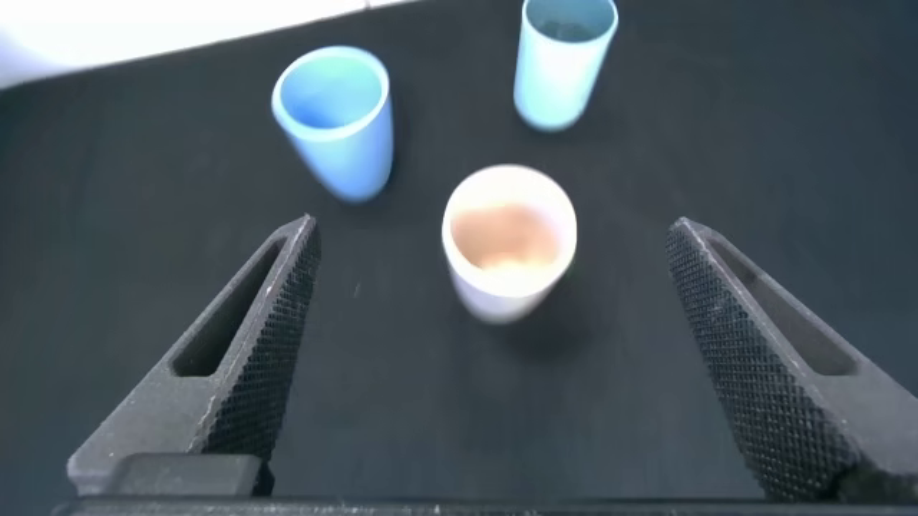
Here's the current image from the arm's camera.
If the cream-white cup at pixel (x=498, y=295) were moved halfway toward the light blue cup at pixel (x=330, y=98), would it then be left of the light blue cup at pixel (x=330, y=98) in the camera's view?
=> no
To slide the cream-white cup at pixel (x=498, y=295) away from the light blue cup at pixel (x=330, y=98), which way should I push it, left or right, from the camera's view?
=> right
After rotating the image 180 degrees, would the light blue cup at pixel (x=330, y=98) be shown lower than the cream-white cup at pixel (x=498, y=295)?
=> yes
